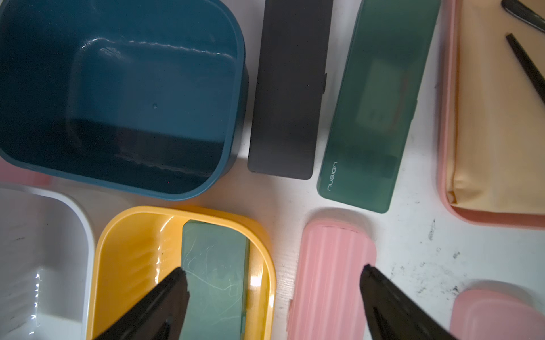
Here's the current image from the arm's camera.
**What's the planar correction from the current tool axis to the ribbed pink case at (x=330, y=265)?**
right: 59mm and down: 86mm

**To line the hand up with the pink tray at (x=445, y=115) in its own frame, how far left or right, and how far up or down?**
right: 167mm and up: 48mm

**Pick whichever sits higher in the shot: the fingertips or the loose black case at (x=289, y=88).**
the loose black case at (x=289, y=88)

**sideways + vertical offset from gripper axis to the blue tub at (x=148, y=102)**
left: 151mm and up: 51mm

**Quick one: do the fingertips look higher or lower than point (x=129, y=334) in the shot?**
higher

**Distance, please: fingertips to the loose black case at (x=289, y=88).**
~158mm

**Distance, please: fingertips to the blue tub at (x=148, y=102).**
~235mm

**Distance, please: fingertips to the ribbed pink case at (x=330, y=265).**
~129mm

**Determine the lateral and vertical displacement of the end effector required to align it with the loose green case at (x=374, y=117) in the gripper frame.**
right: 96mm and up: 46mm

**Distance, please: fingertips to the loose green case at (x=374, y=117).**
~164mm

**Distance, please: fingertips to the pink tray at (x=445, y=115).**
~216mm

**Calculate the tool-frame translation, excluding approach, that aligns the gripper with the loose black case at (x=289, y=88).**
right: 14mm and up: 69mm

